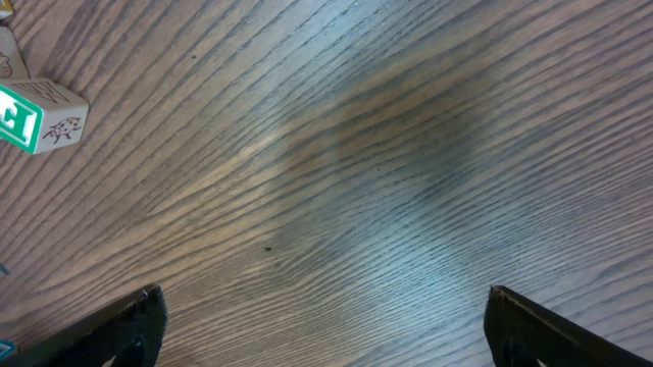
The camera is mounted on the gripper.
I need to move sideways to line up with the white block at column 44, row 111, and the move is 14.8cm to the left.
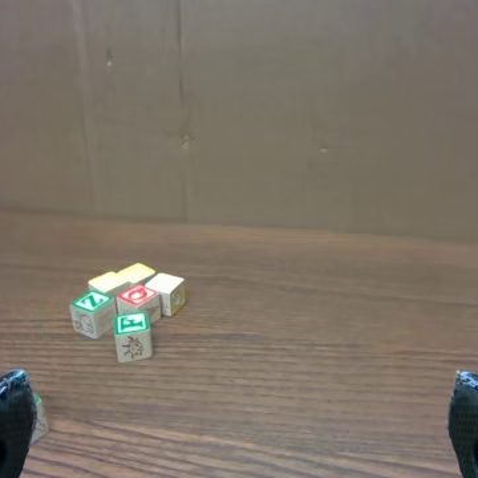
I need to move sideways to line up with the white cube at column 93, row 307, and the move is 13.7cm to the left.
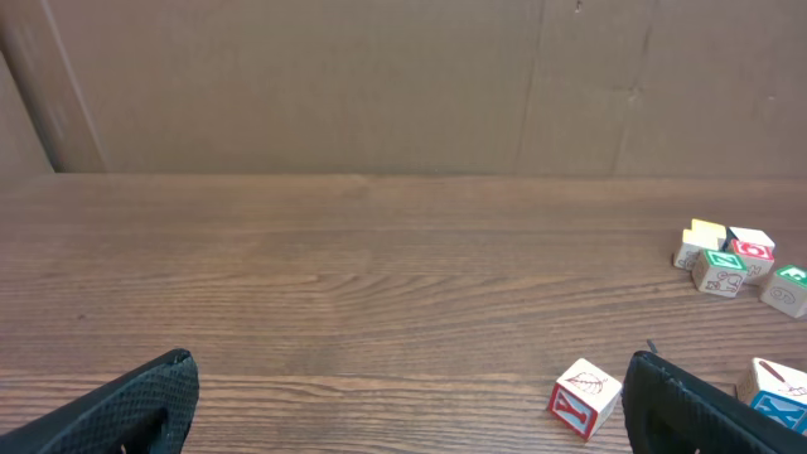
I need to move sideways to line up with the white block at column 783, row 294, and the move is 33.7cm to the right.
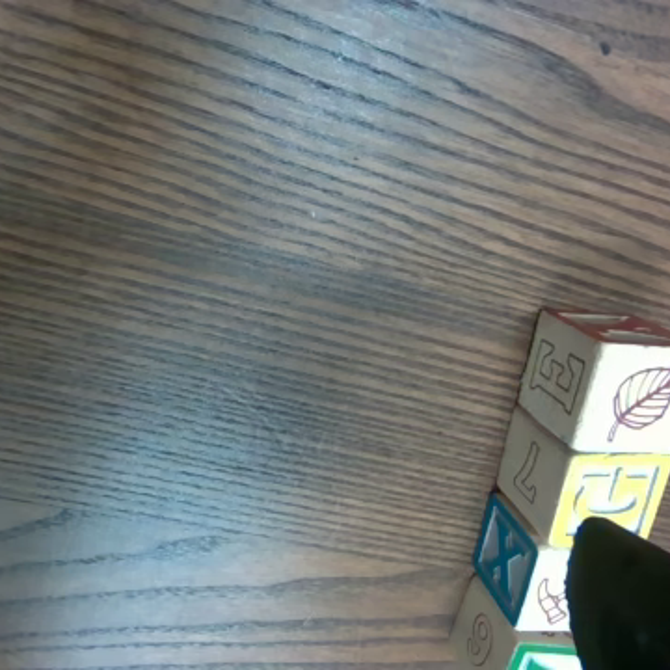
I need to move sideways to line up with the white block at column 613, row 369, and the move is 9.3cm to the right.
